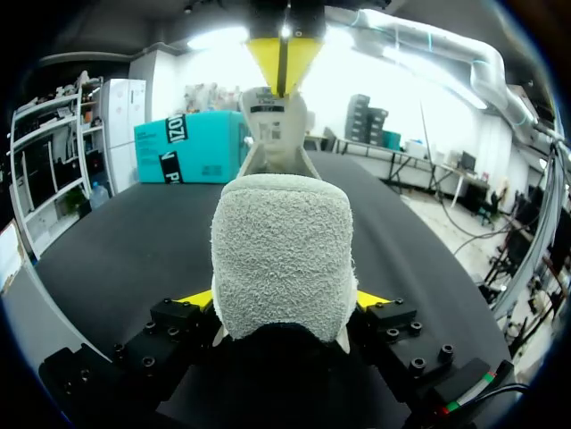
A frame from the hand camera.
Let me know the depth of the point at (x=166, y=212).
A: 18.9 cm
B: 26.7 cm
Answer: B
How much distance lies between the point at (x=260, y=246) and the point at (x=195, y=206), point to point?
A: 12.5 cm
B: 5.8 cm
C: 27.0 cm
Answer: C
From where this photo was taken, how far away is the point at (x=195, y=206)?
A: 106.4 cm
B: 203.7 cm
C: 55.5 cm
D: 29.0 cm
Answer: D
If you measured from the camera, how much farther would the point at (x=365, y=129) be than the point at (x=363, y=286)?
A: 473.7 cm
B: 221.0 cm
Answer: B
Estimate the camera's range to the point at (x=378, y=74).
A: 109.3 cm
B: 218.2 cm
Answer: B
